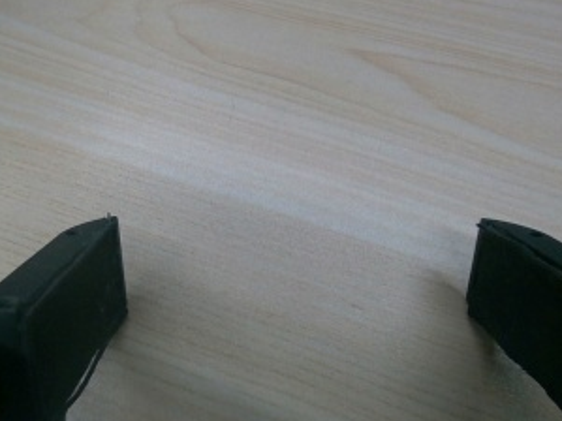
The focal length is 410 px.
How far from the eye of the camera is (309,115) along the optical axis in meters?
0.129

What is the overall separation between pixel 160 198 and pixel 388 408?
0.252 feet

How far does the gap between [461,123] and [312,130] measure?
1.84 inches

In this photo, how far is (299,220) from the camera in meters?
0.111

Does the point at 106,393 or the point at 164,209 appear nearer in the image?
the point at 106,393

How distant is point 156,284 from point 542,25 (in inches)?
6.42

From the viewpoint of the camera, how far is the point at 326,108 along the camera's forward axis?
0.429 feet

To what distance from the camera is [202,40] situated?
14.4 centimetres

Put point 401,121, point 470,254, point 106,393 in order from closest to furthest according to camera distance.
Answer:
point 106,393, point 470,254, point 401,121

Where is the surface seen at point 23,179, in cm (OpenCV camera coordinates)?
(-7.4, -0.9, 11.4)

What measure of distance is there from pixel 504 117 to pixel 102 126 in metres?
0.126

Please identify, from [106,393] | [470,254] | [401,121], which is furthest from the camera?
[401,121]

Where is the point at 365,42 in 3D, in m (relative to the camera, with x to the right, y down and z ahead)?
(0.030, -0.060, 0.146)

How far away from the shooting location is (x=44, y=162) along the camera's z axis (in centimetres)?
11.7

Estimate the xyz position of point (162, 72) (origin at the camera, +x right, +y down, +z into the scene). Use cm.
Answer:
(-4.0, -4.7, 13.6)

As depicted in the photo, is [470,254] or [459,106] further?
[459,106]

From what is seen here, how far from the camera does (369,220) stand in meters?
0.112

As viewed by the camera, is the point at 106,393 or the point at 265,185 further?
the point at 265,185

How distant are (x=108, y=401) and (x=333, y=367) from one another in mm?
51

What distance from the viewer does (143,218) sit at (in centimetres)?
10.9

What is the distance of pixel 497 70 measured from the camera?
14.2 centimetres

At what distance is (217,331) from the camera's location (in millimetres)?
96
